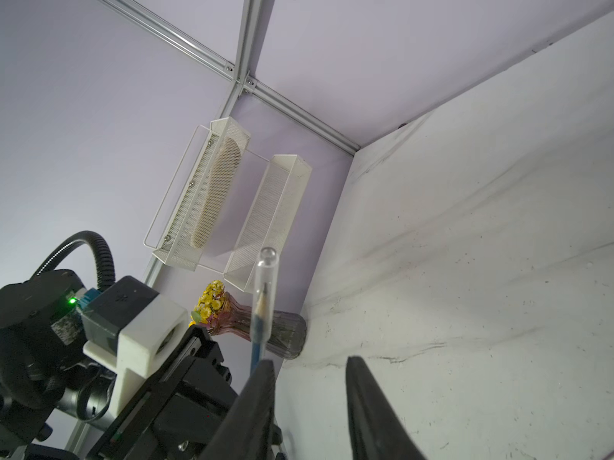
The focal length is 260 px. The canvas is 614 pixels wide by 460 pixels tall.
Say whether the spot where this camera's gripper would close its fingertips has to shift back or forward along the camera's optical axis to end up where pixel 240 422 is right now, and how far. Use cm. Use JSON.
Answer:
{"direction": "back", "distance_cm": 3.0}

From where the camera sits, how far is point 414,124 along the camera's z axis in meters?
0.56

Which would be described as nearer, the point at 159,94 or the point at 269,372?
the point at 269,372

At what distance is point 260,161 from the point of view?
73.0cm

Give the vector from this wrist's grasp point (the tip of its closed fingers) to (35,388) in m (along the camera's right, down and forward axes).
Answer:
(-0.204, 0.062, 0.099)

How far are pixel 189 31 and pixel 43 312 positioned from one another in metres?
0.71

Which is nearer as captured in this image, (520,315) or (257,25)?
(520,315)

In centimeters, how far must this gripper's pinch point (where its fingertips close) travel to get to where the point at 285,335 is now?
58.6

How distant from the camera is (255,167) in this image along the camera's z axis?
726 millimetres

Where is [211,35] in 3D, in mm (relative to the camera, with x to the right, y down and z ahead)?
(-237, -448, 626)

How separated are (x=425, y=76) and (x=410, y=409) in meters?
0.53

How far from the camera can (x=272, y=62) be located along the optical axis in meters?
0.63

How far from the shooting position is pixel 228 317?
23.49 inches

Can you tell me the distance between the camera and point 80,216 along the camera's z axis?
23.48 inches

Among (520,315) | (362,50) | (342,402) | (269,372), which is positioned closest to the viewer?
(269,372)

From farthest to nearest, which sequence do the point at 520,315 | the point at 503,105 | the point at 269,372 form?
the point at 503,105
the point at 520,315
the point at 269,372

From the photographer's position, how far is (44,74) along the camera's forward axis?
22.68 inches

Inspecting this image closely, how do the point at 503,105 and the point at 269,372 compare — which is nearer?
the point at 269,372

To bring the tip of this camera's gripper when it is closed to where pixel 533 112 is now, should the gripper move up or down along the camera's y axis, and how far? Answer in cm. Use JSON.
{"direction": "up", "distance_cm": 18.6}

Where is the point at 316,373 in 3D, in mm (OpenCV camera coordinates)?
(19, 282, 551)

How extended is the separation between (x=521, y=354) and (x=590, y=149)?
20.0 centimetres

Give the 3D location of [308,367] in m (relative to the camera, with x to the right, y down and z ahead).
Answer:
(0.002, 0.289, 0.588)

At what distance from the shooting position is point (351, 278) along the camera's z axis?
563 millimetres

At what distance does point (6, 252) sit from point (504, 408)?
35.25 inches

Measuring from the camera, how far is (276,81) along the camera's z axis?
69.1cm

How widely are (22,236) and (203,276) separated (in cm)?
38.3

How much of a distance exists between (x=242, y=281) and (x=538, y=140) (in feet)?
1.87
